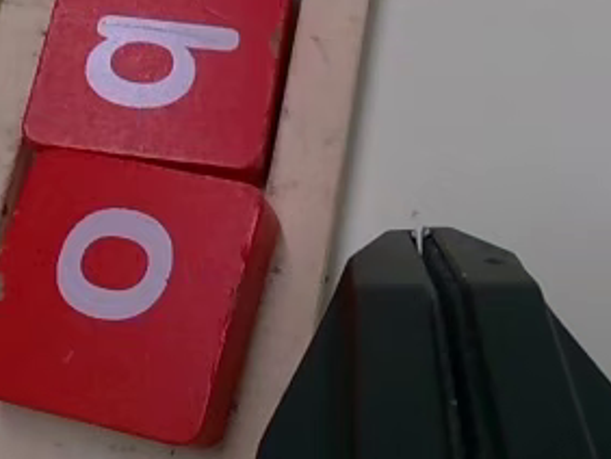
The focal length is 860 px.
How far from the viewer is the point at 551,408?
0.214ft

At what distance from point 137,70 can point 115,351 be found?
3.8 cm

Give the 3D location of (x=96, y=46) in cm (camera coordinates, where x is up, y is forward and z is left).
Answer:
(2.5, 11.6, 2.8)

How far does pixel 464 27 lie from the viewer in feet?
0.414

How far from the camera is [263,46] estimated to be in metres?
0.116

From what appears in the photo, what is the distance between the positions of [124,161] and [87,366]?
0.026 meters

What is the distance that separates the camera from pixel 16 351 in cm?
10.2

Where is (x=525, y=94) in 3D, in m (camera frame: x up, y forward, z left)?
(0.020, 0.124, -0.032)

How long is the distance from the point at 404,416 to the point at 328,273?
4.9cm

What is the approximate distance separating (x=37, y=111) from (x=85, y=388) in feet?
0.123

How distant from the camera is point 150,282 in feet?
0.339

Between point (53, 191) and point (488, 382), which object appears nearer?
point (488, 382)

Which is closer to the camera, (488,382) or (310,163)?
(488,382)

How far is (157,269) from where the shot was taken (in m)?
0.104

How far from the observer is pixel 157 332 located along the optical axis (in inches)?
3.98

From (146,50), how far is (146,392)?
0.046 m

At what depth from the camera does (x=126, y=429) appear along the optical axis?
0.323 ft

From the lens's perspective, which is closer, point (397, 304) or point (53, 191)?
point (397, 304)

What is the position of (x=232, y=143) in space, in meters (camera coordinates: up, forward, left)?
(0.011, 0.111, 0.009)

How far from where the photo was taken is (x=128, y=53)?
11.5cm

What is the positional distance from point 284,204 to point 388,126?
1.9 centimetres
